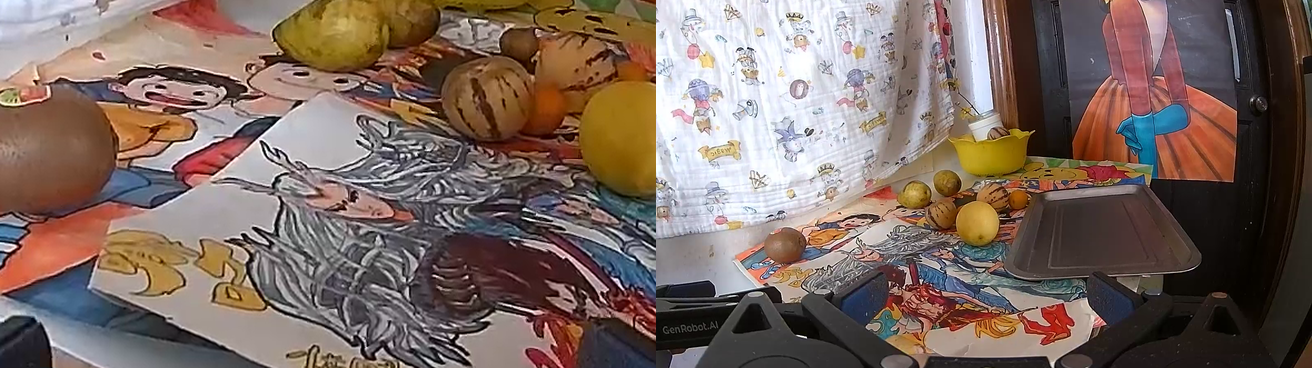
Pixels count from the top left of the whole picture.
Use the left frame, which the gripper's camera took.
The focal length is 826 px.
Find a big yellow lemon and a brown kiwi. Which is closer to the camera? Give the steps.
Big yellow lemon: pixel (637, 134), depth ≈ 36.5 cm
Brown kiwi: pixel (33, 150), depth ≈ 29.1 cm
Depths: 29.1 < 36.5
Answer: brown kiwi
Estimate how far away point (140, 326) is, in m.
0.239
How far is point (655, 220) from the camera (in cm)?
35.7
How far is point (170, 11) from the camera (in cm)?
56.6
